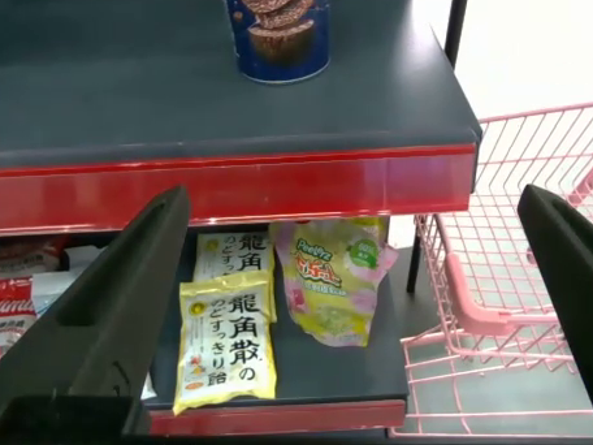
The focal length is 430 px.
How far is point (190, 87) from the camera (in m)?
0.281
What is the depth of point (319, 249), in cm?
52.4
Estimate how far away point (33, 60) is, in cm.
33.2
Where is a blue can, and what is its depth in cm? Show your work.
Pixel: (276, 27)
Opposite edges: (233, 31), (328, 31)
Size in pixels = 328 − 233 = 95 px
Physical size ≈ 5.9 cm
Depth = focal length × physical size ÷ size in pixels = 430 × 5.9 ÷ 95 = 26.7 cm
